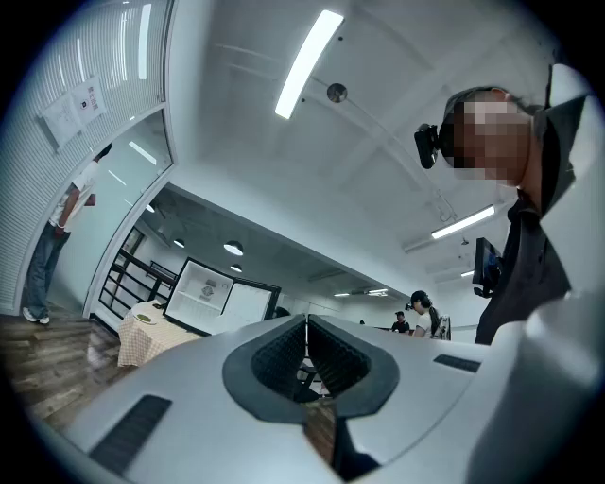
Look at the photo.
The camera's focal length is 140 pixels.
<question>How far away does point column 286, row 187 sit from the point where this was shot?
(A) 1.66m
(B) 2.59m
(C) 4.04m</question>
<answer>(B) 2.59m</answer>
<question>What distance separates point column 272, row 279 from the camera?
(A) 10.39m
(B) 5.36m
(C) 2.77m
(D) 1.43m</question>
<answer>(B) 5.36m</answer>
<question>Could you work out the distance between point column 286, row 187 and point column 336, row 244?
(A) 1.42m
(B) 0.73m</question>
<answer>(A) 1.42m</answer>
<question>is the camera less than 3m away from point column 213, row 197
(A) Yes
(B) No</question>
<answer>(A) Yes</answer>
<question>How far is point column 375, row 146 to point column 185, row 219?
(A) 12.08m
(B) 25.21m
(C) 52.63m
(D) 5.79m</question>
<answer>(D) 5.79m</answer>
